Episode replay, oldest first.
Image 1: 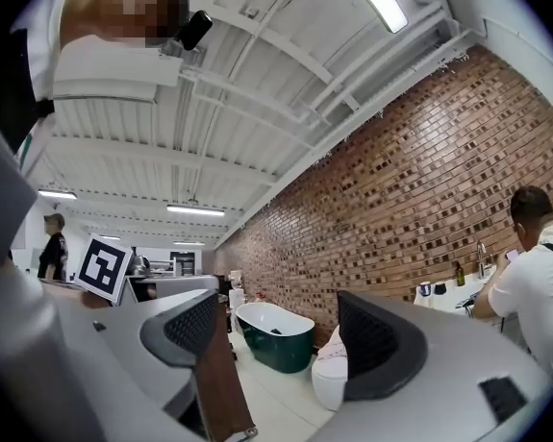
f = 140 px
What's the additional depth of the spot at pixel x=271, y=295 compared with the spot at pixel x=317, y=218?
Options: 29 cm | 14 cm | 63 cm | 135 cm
63 cm
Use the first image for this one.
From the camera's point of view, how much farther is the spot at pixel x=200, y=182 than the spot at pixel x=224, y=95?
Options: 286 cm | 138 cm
138 cm
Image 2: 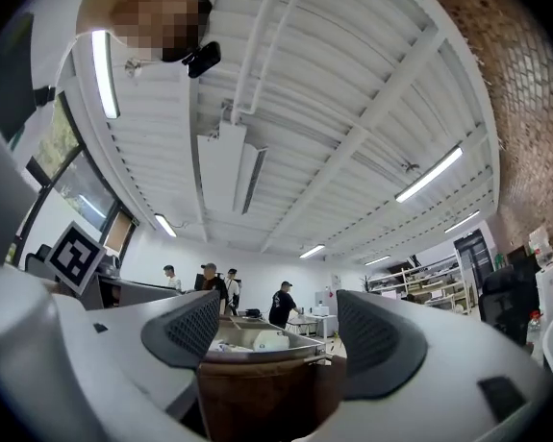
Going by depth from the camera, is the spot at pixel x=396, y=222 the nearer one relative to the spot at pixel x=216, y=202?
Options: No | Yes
No
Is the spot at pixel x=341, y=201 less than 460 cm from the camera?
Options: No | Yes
Yes
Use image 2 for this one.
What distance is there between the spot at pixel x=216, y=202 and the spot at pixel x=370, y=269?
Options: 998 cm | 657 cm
657 cm
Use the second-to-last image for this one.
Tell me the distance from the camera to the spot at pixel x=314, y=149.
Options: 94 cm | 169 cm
169 cm
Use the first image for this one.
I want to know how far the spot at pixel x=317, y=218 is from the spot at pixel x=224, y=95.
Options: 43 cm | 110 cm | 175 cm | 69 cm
175 cm
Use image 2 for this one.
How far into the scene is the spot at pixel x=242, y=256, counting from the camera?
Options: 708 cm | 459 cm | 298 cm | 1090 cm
459 cm
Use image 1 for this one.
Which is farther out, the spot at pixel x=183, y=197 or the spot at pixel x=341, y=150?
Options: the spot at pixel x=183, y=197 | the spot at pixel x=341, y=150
the spot at pixel x=183, y=197
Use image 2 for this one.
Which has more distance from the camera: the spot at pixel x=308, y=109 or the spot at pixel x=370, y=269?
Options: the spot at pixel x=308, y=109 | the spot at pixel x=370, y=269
the spot at pixel x=370, y=269
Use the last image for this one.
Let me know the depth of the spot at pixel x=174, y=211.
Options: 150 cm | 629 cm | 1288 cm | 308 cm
308 cm
